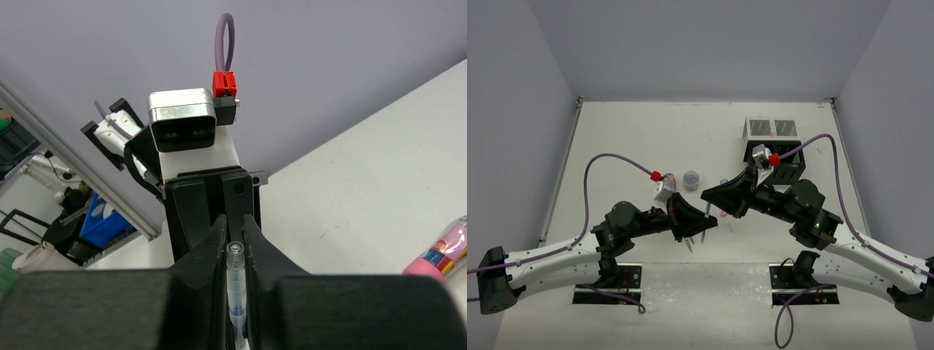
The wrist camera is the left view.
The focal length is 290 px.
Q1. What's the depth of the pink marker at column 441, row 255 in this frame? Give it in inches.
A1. roughly 15.3 in

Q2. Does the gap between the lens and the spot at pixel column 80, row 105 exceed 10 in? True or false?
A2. true

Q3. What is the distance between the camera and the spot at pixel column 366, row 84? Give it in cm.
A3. roughly 75.2 cm

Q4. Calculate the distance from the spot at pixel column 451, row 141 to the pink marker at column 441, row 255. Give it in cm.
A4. roughly 28.6 cm

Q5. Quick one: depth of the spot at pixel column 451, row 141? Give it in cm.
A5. roughly 56.0 cm

